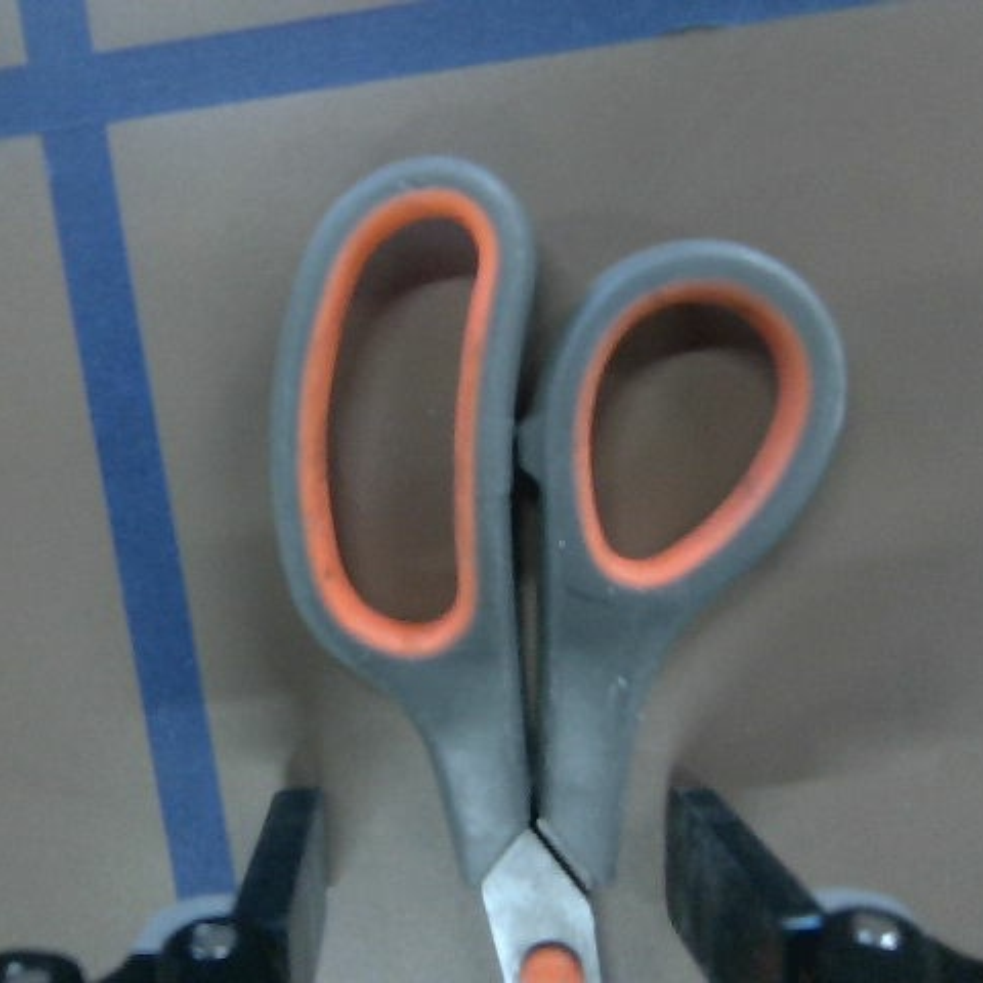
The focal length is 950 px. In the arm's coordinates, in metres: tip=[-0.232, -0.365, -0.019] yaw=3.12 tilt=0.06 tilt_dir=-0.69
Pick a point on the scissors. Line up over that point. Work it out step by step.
Scissors: pixel (533, 814)
Where the gripper would land: (496, 836)
Error right in the picture ≈ 0.005 m
Error up in the picture ≈ 0.011 m
Picture right, in the arm's axes = (cos(yaw), sin(yaw)) = (cos(3.12), sin(3.12)) = (-1.000, 0.022)
Picture up, in the arm's axes = (-sin(yaw), cos(yaw)) = (-0.022, -1.000)
Move = error right × picture right + error up × picture up = 0.005 × (-1.000, 0.022) + 0.011 × (-0.022, -1.000) = (-0.005, -0.011) m
Goal = tip + move = (-0.232, -0.365) + (-0.005, -0.011) = (-0.237, -0.376) m
Distance to move = √((-0.005)² + (-0.011)²) = 0.012 m
Lined up already (within 0.02 m)? 0.012 < 0.02, so yes
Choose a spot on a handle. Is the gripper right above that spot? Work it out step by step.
Handle: pixel (451, 666)
Where the gripper would land: (496, 836)
Error right in the picture ≈ -0.007 m
Error up in the picture ≈ 0.036 m
Picture right, in the arm's axes = (cos(yaw), sin(yaw)) = (cos(3.12), sin(3.12)) = (-1.000, 0.022)
Picture up, in the arm's axes = (-sin(yaw), cos(yaw)) = (-0.022, -1.000)
Move = error right × picture right + error up × picture up = -0.007 × (-1.000, 0.022) + 0.036 × (-0.022, -1.000) = (0.006, -0.036) m
Goal = tip + move = (-0.232, -0.365) + (0.006, -0.036) = (-0.226, -0.401) m
Distance to move = √(0.006² + (-0.036)²) = 0.036 m
Lined up (within 0.02 m)? 0.036 ≥ 0.02, so no
